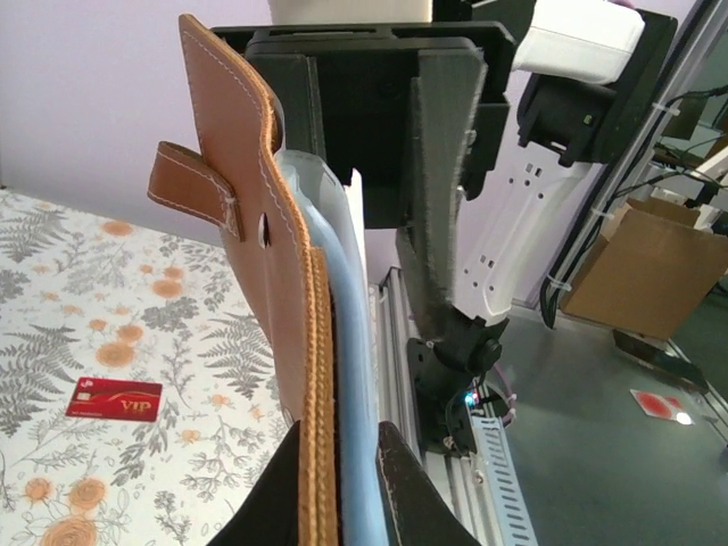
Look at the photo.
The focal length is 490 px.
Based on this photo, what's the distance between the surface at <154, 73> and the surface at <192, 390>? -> approximately 503 millimeters
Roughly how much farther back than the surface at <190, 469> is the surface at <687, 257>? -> approximately 446 millimeters
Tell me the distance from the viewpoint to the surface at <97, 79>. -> approximately 742 millimeters
